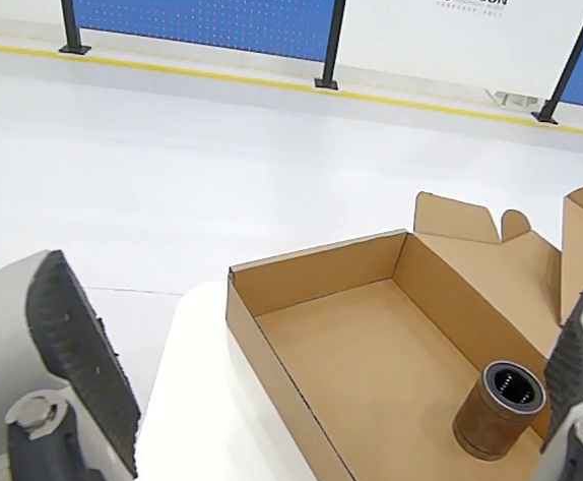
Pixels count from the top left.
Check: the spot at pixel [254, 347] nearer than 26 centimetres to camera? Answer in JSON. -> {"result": false}
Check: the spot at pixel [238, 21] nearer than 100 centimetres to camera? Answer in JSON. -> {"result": false}
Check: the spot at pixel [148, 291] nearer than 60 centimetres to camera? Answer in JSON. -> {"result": false}
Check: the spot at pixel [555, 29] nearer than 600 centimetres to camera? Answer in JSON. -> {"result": true}
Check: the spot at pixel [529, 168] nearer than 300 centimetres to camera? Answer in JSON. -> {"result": true}
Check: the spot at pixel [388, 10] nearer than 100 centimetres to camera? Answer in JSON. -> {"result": false}
